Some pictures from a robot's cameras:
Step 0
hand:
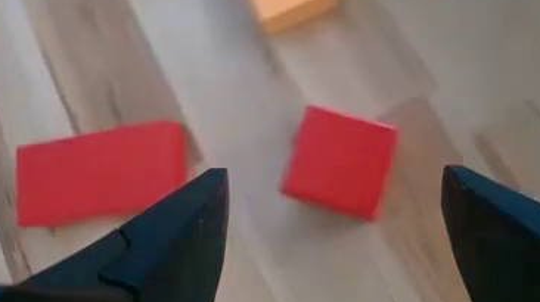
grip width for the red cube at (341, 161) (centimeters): 3.0
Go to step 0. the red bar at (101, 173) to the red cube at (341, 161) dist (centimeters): 8.8
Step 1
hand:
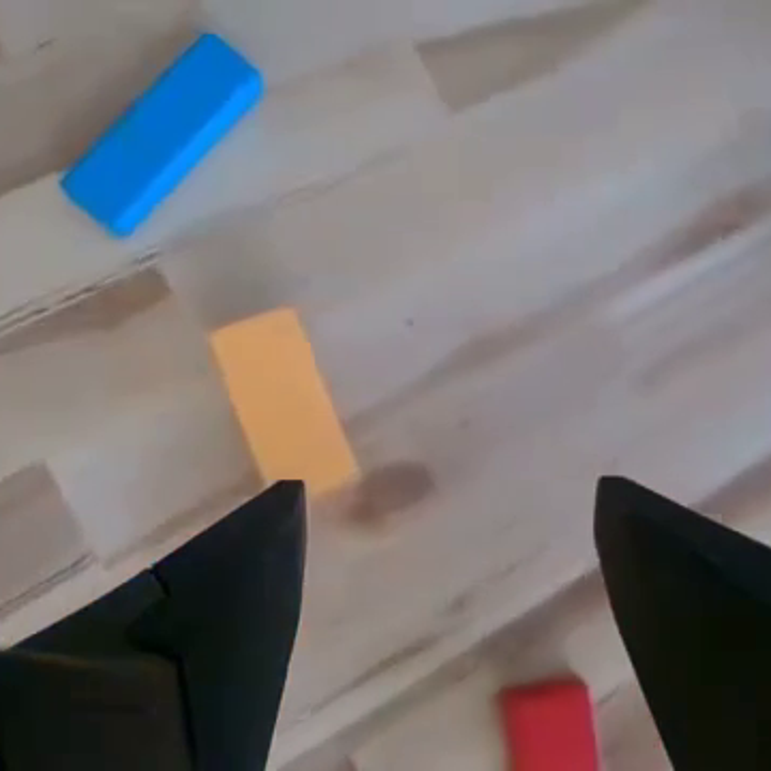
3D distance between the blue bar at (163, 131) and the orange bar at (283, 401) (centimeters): 10.2
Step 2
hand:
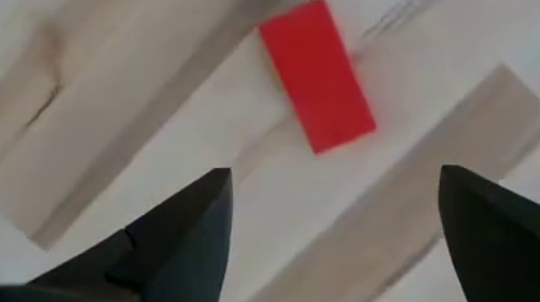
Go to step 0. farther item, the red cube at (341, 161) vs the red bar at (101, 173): red bar
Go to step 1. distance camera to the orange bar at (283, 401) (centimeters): 22.5
